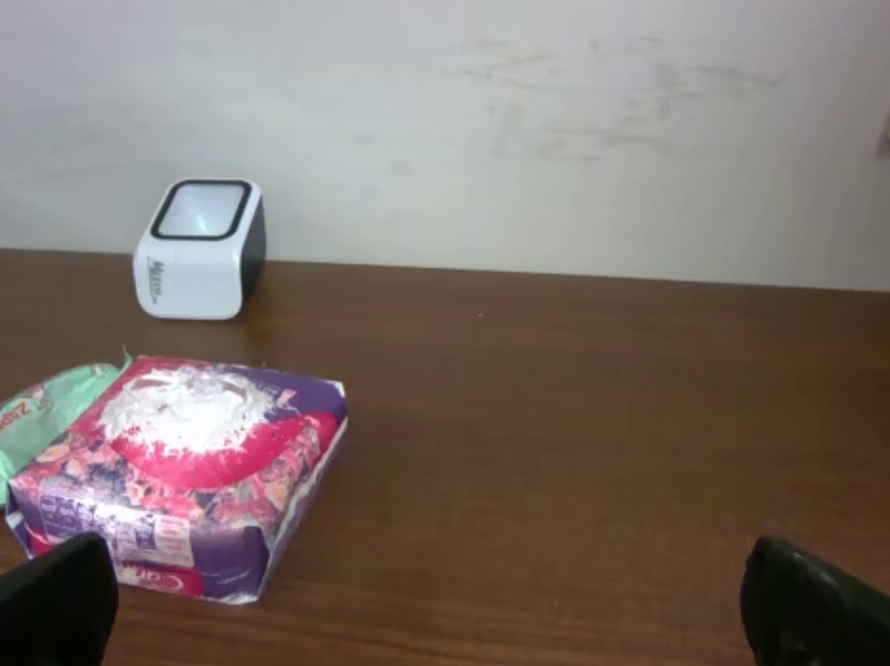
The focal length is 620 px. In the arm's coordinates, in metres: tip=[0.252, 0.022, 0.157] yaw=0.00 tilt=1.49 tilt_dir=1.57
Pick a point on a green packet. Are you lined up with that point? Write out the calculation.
Green packet: pixel (0, 439)
Spot straight below the gripper: below the image
Error right in the image ≈ -0.221 m
Error up in the image ≈ 0.190 m
Image right, in the arm's axes = (cos(yaw), sin(yaw)) = (cos(0.00), sin(0.00)) = (1.000, 0.000)
Image up, in the arm's axes = (-sin(yaw), cos(yaw)) = (0.000, 1.000)
Move = error right × image right + error up × image up = -0.221 × (1.000, 0.000) + 0.190 × (0.000, 1.000) = (-0.221, 0.190) m
Goal = tip + move = (0.252, 0.022) + (-0.221, 0.190) = (0.031, 0.212) m
Distance to move = √((-0.221)² + 0.190²) = 0.291 m
Lined up (within 0.02 m)? 0.291 ≥ 0.02, so no
